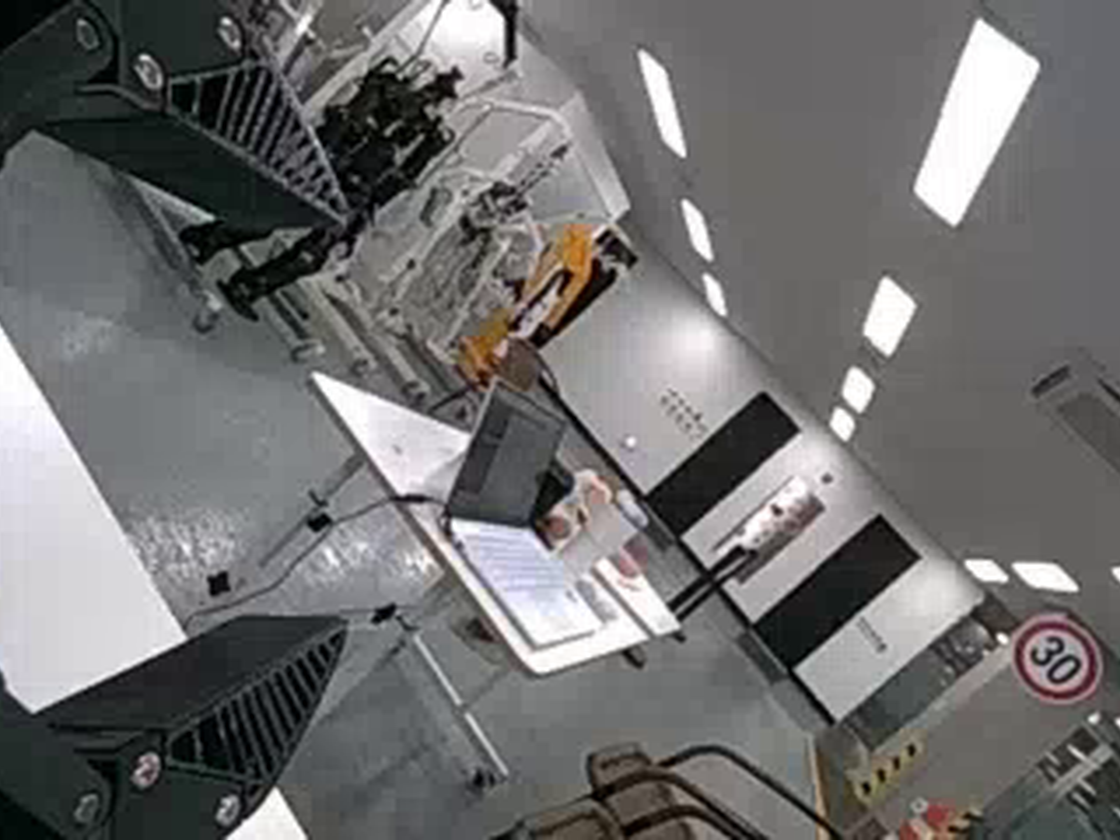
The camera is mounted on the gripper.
**how wide would u say the round red-rimmed sign is
I need it in metres. A rough figure will do. Answer in JSON.**
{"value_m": 0.5}

**Please report the distance between the lens and the round red-rimmed sign. I need it in metres. A rough figure will do. Answer in JSON.**
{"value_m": 4.2}

